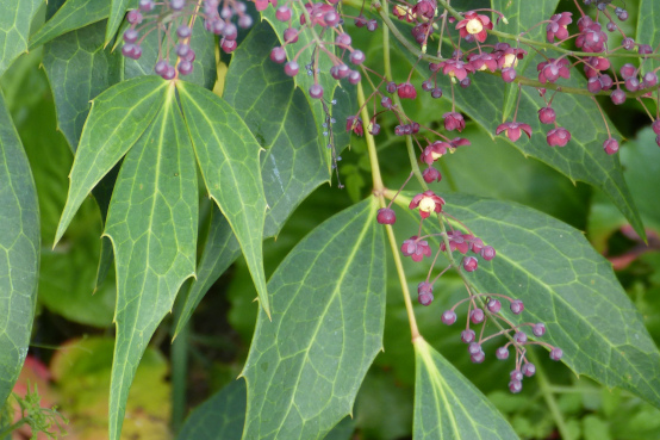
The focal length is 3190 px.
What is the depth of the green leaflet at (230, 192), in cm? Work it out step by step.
Edges: (196, 85), (269, 315)
Actual size ≈ 7.4 cm
Size in pixels = √((269 − 196)² + (315 − 85)²) = 241 px
Depth = focal length × actual size / size in pixels = 3190 × 7.4 / 241 = 98.0 cm
